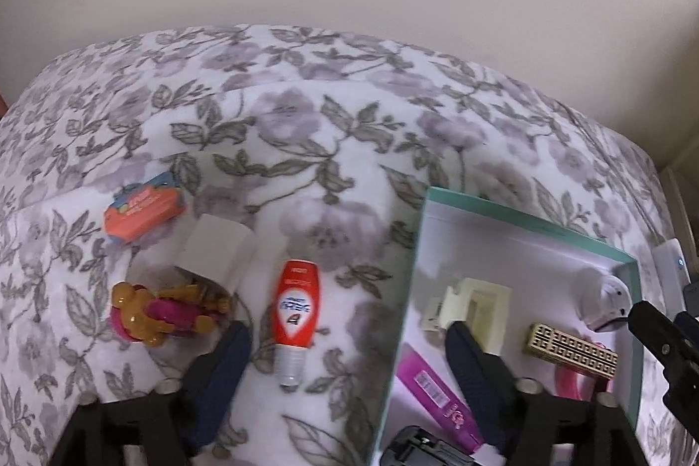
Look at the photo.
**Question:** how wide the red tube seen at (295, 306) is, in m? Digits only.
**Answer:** 0.026

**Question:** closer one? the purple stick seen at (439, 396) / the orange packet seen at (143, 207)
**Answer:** purple stick

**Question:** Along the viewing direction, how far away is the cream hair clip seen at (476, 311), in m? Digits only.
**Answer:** 0.171

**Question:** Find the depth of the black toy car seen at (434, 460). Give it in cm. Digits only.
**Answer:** 13.2

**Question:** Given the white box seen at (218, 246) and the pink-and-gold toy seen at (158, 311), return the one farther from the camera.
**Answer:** white box

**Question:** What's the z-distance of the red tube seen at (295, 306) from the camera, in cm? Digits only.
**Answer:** 17.4

